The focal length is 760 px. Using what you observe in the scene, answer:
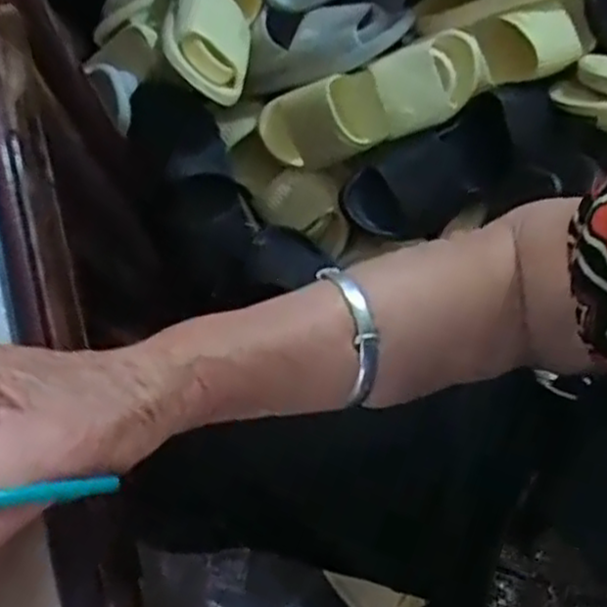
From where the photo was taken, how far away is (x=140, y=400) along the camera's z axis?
10.52 inches

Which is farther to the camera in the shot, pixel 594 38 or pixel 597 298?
pixel 594 38

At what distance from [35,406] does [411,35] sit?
86.9 centimetres

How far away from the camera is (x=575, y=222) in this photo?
320 mm

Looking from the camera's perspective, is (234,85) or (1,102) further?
(234,85)

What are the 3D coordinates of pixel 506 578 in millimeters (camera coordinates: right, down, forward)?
(109, 148, 404)

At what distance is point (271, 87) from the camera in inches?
40.22

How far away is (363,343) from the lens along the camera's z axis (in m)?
0.331

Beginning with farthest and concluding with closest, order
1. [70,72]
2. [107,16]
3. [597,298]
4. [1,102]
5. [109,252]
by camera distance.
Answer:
[107,16] → [109,252] → [70,72] → [1,102] → [597,298]

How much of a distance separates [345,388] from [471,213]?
717 mm

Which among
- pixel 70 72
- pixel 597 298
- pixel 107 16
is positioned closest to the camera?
pixel 597 298

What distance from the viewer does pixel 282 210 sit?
1.040 metres

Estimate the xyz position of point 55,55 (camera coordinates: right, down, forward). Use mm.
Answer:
(-215, -214, 670)

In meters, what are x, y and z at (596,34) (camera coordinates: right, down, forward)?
(0.370, -0.339, 0.970)

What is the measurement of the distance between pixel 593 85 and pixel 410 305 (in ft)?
2.424

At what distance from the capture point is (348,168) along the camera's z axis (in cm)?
100.8

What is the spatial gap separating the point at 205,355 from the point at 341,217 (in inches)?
28.04

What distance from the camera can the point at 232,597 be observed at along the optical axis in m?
0.990

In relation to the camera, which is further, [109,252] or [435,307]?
[109,252]

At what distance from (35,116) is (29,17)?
0.763 ft

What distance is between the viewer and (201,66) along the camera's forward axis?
88.5cm

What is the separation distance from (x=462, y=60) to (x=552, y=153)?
18.4cm

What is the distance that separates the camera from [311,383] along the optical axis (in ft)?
1.088
